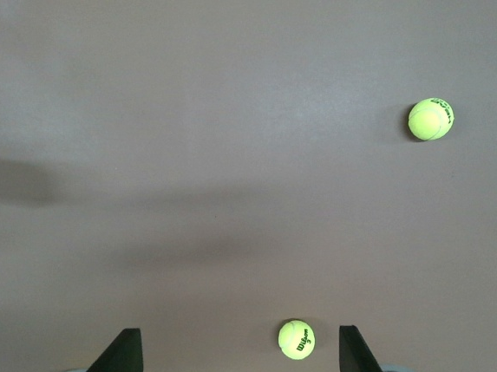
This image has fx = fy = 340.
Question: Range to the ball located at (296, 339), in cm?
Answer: 60.4

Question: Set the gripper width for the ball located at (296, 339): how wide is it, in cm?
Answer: 6.7

